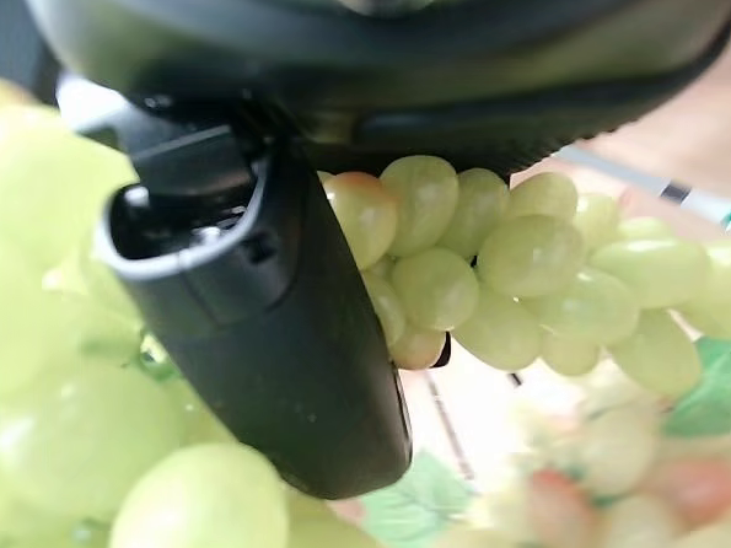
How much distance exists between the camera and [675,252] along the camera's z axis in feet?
0.296

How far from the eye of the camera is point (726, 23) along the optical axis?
46mm

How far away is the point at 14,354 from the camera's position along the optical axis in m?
0.063

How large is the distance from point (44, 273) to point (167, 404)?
3.3 cm

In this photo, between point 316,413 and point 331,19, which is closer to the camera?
point 331,19

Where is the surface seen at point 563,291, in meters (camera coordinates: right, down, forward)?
(0.048, 0.004, 0.089)

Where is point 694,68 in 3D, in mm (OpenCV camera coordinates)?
(45, -28, 49)

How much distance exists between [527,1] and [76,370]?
0.088 meters

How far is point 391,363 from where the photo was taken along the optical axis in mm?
84

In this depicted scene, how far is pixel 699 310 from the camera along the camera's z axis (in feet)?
0.311

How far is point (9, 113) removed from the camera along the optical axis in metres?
0.073

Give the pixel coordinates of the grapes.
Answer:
(476, 268)

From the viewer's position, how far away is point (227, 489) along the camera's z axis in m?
0.061

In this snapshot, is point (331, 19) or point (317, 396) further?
point (317, 396)

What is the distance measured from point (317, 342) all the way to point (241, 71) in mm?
39

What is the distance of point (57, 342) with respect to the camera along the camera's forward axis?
0.067m

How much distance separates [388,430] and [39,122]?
0.093 meters

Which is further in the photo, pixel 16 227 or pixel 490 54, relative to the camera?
pixel 16 227
